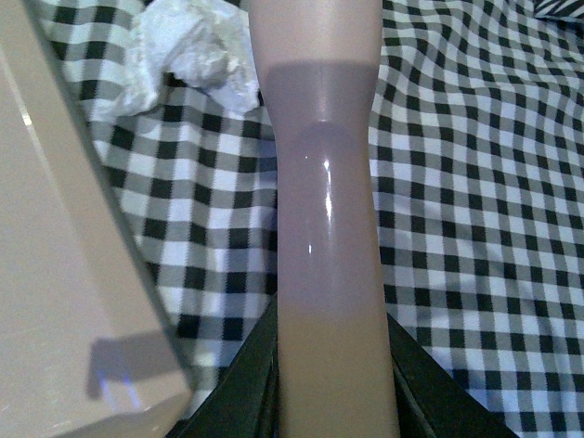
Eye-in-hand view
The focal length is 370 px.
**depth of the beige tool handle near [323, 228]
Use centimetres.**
I'd estimate 8.1 cm.

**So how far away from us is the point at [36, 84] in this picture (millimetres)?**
The point at [36, 84] sits about 158 mm away.

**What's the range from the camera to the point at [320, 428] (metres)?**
Looks like 0.069 m.

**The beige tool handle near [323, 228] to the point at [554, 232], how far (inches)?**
Just about 9.0 in.

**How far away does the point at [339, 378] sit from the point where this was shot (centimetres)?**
7.1 cm, roughly.

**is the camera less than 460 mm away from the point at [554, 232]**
yes

